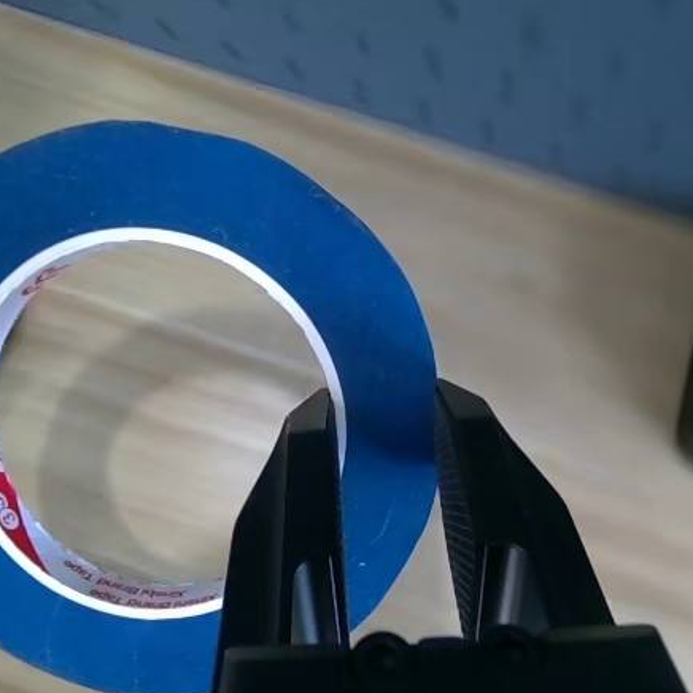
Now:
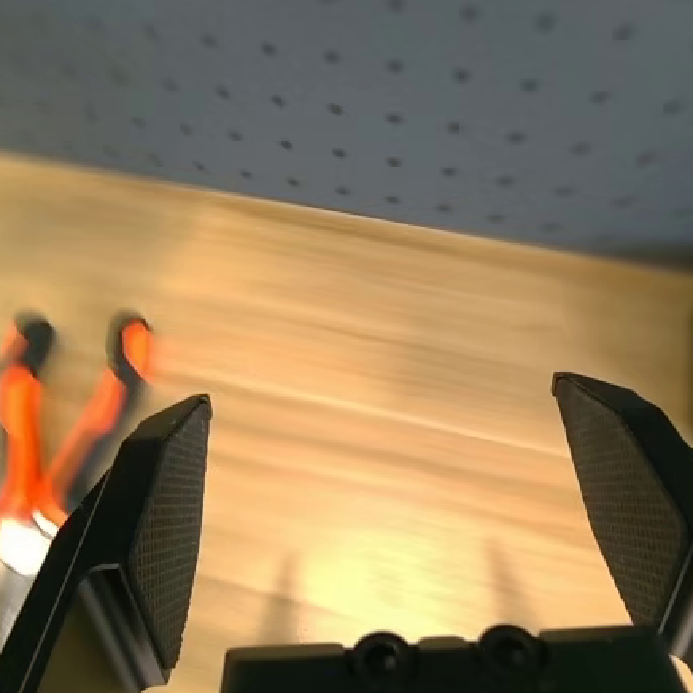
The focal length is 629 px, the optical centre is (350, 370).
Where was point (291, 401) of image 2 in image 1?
[199, 344]
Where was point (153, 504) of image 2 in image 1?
on the gripper
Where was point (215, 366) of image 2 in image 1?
[106, 288]
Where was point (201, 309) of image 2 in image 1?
hidden
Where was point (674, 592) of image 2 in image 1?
on the gripper
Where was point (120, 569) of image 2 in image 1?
on the gripper
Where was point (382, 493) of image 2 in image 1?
hidden
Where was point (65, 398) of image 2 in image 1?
out of view
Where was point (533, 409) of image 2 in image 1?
[495, 386]
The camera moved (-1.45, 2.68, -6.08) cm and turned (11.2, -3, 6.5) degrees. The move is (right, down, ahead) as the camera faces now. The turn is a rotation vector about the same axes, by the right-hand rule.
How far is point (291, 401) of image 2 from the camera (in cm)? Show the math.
Same point in image 1: (199, 344)
Lens distortion: small
Corrected for the turn = (199, 344) rotated by (-11.2, 3, -6.5) degrees = (237, 483)
Disparity in y = 483 - 401 = 82 px
Pixels from centre = 483 - 370 = 113 px
Depth = (focal length * move down - pixels from centre * move ahead) / disparity = (629 * 2.68 - 113 * (-6.08)) / 82 = (1685.72 - (-687.04)) / 82 = 2372.76 / 82 = 28.9 cm
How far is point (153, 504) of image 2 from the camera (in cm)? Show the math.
Same point in image 1: it moves with the camera, so can't triangulate
Depth by eye ≈ 9.1 cm
